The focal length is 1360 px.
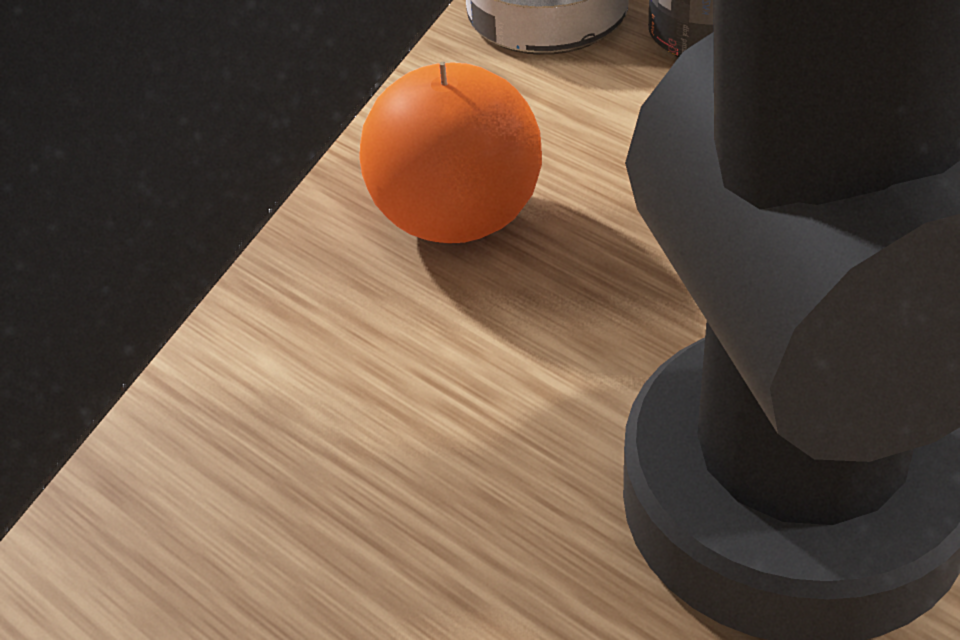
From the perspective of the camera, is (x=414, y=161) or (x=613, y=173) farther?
(x=613, y=173)

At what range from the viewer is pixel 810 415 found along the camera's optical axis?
14.45 inches

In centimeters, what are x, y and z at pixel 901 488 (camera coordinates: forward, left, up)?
(44.7, -13.8, -5.5)

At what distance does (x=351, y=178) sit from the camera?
2.083 ft

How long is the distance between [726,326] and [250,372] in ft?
0.785

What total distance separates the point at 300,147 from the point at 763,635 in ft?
0.978

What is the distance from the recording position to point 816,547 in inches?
17.05

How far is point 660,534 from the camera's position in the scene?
448 mm

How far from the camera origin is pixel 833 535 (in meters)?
0.436

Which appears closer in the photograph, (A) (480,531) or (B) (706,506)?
(B) (706,506)

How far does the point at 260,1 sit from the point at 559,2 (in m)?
0.504

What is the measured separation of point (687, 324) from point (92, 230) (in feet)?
1.292

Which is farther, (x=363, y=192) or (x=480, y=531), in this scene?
(x=363, y=192)

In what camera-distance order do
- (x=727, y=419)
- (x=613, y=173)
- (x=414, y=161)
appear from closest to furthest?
(x=727, y=419), (x=414, y=161), (x=613, y=173)

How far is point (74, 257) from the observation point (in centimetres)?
18.6

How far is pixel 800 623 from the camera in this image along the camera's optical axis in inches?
17.14

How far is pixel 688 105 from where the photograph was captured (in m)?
0.392

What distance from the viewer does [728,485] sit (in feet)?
1.471

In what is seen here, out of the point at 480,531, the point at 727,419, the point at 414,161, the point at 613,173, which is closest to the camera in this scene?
the point at 727,419

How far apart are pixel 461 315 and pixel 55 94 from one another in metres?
0.391

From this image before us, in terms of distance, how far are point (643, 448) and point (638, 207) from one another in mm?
86

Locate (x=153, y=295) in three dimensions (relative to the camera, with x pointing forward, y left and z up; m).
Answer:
(0.199, 0.048, 0.004)

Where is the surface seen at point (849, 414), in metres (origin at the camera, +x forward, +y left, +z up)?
(0.372, -0.101, -0.026)
